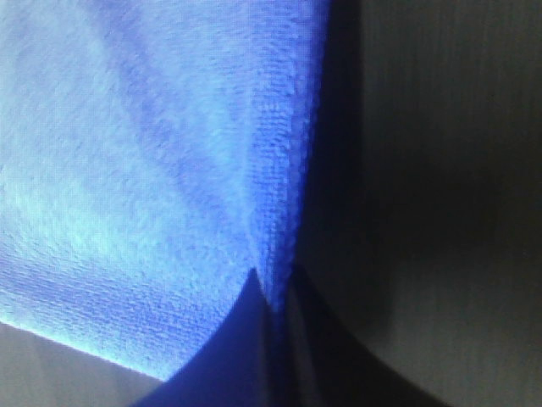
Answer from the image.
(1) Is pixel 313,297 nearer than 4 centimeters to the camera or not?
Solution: No.
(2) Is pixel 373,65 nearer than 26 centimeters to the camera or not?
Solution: Yes.
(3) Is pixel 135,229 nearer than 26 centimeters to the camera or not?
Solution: Yes.
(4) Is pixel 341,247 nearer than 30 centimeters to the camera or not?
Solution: Yes.
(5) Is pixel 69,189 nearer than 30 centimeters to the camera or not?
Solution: Yes.
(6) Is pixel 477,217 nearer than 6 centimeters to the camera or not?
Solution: No.
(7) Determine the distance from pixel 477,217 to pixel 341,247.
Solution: Roughly 3.8 centimeters.
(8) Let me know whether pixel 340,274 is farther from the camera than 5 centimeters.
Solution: Yes.
